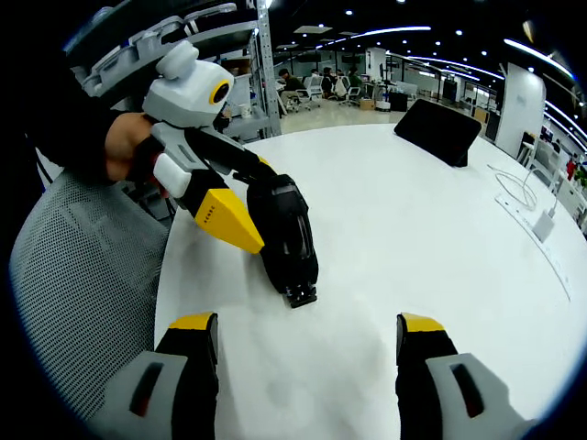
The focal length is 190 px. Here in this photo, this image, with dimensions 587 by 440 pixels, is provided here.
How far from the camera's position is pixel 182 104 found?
0.113 m

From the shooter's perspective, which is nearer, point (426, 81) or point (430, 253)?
point (430, 253)

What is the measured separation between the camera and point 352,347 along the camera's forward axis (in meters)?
0.129

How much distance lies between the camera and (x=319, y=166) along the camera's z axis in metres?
0.340

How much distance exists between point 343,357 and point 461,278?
0.152m

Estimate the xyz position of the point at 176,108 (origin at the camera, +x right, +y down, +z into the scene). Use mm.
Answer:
(-101, -94, 113)

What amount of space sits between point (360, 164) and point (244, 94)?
1.001 m

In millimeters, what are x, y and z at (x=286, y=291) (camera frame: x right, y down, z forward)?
(-13, 58, 162)

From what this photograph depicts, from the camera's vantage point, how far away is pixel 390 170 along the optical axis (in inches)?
12.51

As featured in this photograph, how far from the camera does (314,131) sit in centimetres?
50.0

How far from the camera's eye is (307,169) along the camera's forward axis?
338 mm

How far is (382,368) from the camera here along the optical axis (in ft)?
0.366

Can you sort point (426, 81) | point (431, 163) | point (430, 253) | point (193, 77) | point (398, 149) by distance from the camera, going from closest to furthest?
point (193, 77), point (430, 253), point (431, 163), point (398, 149), point (426, 81)

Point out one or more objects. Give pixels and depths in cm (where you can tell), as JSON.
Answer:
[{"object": "tape measure", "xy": [287, 234], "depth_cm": 14.3}, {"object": "mesh chair", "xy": [82, 275]}]

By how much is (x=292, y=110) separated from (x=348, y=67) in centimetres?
267.0

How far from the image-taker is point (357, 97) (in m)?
4.097

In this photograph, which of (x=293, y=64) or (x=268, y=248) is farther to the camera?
(x=293, y=64)

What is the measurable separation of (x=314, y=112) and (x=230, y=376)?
4.551 m
